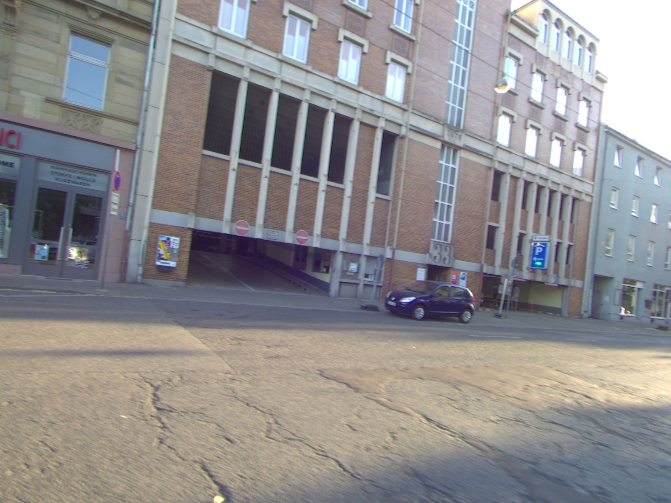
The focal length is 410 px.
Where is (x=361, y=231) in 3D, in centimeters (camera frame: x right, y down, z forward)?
(125, -92, 1946)

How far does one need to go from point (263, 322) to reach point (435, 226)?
46.5ft

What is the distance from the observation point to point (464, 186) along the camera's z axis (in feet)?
73.6

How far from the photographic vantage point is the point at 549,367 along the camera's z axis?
8.38 metres

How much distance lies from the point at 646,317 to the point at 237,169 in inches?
1370

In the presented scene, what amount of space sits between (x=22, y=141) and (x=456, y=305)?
1576cm

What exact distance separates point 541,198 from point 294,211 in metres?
17.5

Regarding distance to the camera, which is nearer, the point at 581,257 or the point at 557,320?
the point at 557,320

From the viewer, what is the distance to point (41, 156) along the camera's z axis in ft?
43.6

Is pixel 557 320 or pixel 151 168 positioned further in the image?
pixel 557 320

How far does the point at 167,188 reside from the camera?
15.2 m

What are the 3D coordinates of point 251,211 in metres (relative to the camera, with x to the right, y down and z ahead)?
(-3.36, -1.54, 16.87)

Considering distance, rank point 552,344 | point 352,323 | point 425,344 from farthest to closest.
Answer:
point 552,344
point 352,323
point 425,344

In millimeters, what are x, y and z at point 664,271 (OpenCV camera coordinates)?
(28154, 1652, 34225)

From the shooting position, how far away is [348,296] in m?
19.2

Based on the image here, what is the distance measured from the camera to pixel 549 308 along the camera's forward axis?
2948 cm

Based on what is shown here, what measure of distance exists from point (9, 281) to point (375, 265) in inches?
542

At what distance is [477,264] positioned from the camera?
909 inches

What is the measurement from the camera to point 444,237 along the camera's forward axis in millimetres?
21983

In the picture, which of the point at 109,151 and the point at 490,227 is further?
the point at 490,227

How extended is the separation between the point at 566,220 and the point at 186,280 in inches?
958

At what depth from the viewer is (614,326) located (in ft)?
84.7

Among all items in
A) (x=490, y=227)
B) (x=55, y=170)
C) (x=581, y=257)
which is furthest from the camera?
(x=581, y=257)
